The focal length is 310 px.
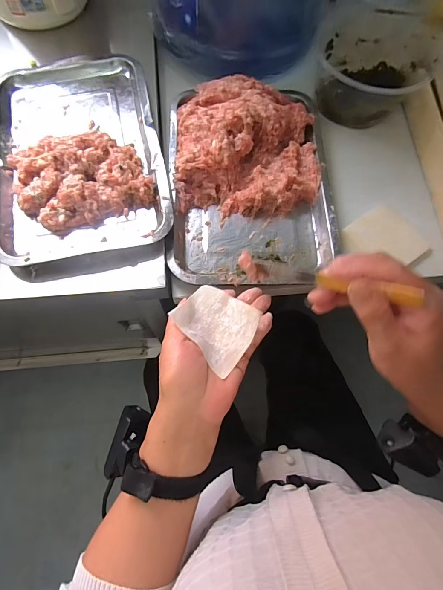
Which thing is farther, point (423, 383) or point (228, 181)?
point (228, 181)

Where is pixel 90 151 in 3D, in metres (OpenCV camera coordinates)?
(-0.152, -0.165, 0.357)

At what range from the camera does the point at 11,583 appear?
853mm

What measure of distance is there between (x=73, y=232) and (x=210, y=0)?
1.093 ft

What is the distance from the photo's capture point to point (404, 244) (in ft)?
1.310

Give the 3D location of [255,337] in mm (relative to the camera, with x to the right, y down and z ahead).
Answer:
(33, 43, 305)

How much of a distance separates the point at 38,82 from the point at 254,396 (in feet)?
2.617

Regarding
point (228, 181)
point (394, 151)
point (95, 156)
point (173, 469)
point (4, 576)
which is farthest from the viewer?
point (4, 576)

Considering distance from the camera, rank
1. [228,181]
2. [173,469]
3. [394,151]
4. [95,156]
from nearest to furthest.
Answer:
[173,469] → [95,156] → [228,181] → [394,151]

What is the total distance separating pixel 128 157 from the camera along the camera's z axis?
377mm

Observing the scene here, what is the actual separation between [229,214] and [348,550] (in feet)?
1.152

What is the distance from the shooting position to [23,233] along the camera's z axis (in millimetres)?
351

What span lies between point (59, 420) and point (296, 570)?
3.339 ft

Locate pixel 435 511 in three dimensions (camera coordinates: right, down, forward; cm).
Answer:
(14.9, 15.1, 21.2)

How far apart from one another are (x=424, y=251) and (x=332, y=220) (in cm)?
12.3

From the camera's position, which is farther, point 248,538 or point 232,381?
point 232,381

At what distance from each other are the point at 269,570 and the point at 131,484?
124 mm

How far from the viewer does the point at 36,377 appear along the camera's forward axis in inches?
38.54

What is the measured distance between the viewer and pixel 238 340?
0.309m

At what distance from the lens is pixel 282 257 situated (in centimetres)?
39.2

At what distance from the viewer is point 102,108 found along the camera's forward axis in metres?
0.422

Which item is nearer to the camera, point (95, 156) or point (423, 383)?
point (423, 383)

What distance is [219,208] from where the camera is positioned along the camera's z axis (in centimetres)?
40.6
